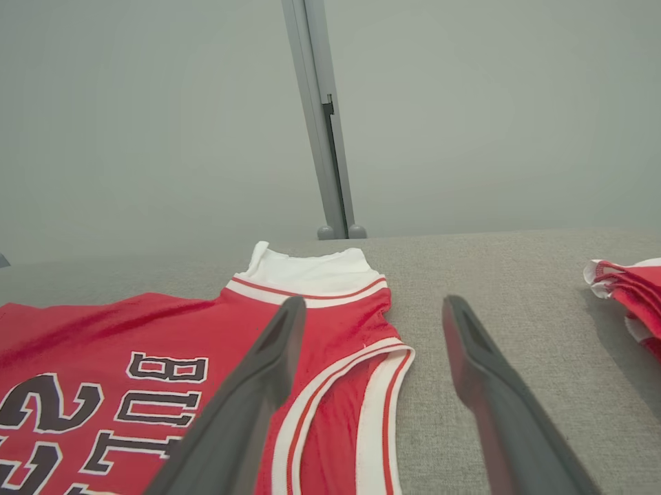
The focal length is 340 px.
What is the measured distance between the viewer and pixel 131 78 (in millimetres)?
723

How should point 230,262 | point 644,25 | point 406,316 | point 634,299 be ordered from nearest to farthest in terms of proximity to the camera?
1. point 634,299
2. point 406,316
3. point 230,262
4. point 644,25

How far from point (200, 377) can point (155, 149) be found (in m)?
0.678

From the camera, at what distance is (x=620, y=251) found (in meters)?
0.310

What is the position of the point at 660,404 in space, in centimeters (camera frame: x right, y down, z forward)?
(19.6, 9.3, 17.0)

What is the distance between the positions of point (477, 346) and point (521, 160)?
0.662 meters

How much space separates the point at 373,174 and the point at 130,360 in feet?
1.812

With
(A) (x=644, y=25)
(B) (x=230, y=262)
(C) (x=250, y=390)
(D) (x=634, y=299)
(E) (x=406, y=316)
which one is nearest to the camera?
(C) (x=250, y=390)

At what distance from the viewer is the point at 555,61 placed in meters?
0.544

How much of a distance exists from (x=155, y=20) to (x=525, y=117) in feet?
2.274

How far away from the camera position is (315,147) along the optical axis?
0.714 meters

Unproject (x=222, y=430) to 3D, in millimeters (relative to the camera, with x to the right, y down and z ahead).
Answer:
(-20, 35, 63)

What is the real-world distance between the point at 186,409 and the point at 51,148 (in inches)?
34.44

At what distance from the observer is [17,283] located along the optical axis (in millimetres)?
504

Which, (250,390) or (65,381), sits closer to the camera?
(250,390)

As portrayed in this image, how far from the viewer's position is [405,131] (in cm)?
65.3

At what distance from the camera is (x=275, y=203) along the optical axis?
786 mm

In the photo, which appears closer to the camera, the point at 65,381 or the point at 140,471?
the point at 140,471

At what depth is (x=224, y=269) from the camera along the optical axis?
0.405m

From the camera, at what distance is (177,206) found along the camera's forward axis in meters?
0.842

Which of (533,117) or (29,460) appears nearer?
(29,460)

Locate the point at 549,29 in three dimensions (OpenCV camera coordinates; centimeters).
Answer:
(35.2, -35.4, 52.9)

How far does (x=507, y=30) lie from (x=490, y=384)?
0.661 meters
